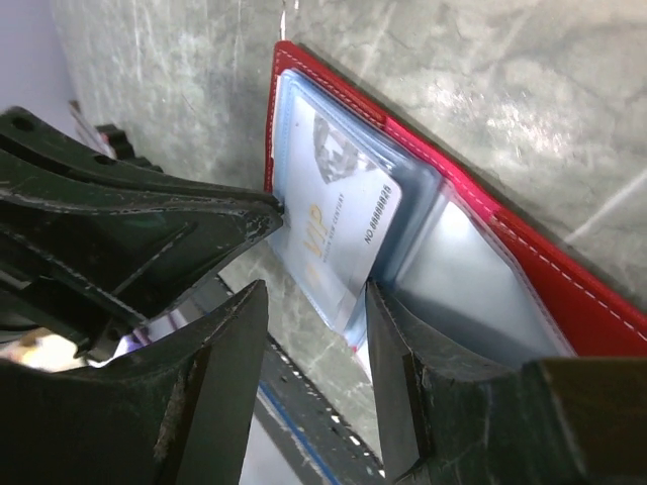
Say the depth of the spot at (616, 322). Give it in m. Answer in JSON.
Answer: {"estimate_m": 0.087}
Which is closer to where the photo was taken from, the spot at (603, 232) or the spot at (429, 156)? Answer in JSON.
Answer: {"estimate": "spot at (603, 232)"}
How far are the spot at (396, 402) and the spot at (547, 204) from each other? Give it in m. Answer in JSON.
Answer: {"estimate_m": 0.059}
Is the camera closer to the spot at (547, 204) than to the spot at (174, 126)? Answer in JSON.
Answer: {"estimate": true}
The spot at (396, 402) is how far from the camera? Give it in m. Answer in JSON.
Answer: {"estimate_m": 0.082}
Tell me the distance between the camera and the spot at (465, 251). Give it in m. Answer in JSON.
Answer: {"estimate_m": 0.112}
